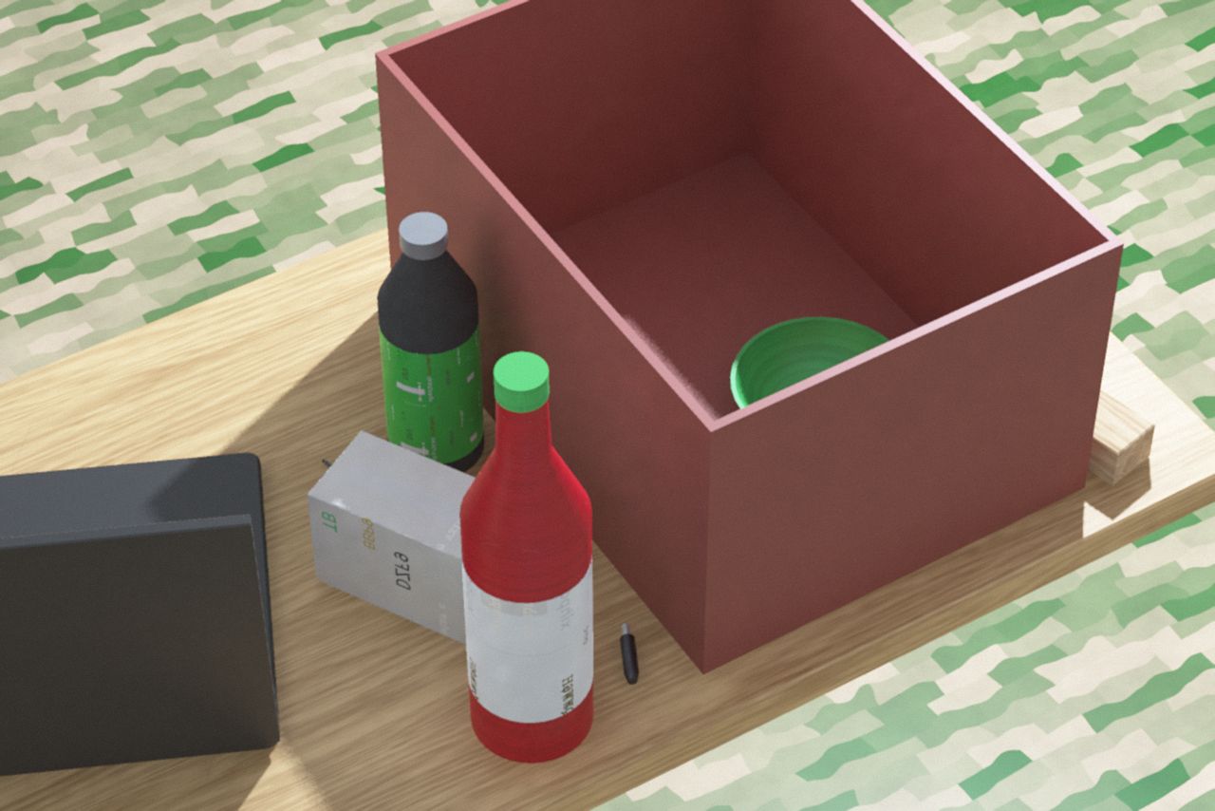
Question: camera to pixel (1035, 370) distance pls
Answer: 1.92 m.

Question: Where along the depth axis is the plug at pixel (629, 654), counting from the camera?
Answer: 1.93 m.

Question: ok so pixel (1112, 0) and the bottle at pixel (431, 348), which one is further away from the camera in this shot
Answer: Pixel (1112, 0).

Question: For my depth test, please say which of pixel (572, 536) and pixel (616, 802) is the farther object.
Answer: Pixel (616, 802).

Question: Does the box at pixel (392, 532) sit beyond the 3.5 m mark from the camera? Write 1 for yes and 0 for no.
Answer: 0

Question: Let me know the depth of pixel (655, 94).
Answer: 2.18 m.

Question: What's the distance to pixel (770, 17) from the camera position?
Answer: 2.16 m.

Question: What is the Euclidean distance between the box at pixel (392, 532) and the bottle at pixel (431, 348)?
Answer: 0.13 m.

